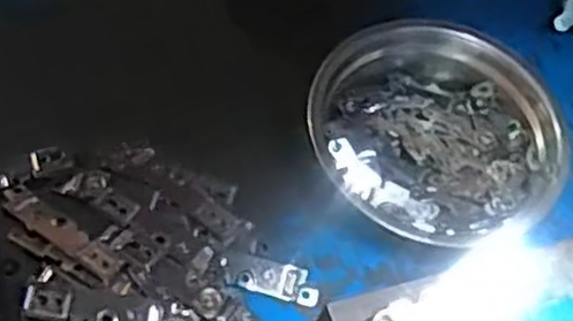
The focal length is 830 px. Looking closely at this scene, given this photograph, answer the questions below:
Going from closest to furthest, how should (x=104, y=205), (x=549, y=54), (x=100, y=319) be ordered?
(x=100, y=319) < (x=104, y=205) < (x=549, y=54)

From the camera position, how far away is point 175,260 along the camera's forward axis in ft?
1.51

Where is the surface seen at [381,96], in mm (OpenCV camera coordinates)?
(58, -40, 525)

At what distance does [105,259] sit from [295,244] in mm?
111

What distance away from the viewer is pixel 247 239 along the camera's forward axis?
486 mm

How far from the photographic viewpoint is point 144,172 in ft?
1.62

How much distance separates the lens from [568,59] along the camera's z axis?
59.1 cm

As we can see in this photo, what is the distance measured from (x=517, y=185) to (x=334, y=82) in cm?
12.1

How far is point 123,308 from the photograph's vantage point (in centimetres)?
43.9

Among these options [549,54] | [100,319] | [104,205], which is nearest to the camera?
[100,319]

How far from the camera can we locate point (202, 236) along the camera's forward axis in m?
0.48

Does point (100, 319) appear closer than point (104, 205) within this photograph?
Yes

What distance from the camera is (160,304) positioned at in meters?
0.44

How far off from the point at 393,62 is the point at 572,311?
0.690 feet

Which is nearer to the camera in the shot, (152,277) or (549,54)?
(152,277)

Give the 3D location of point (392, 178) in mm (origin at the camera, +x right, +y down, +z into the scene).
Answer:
(61, 11, 495)

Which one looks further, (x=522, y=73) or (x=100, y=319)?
(x=522, y=73)

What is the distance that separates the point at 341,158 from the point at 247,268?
0.09 metres

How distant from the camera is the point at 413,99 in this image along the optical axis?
20.72 inches

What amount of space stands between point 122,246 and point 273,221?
0.302 feet

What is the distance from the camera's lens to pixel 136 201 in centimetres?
48.5

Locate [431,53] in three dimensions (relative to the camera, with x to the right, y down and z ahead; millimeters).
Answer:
(89, -66, 525)

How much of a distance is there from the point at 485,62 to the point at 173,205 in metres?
0.21
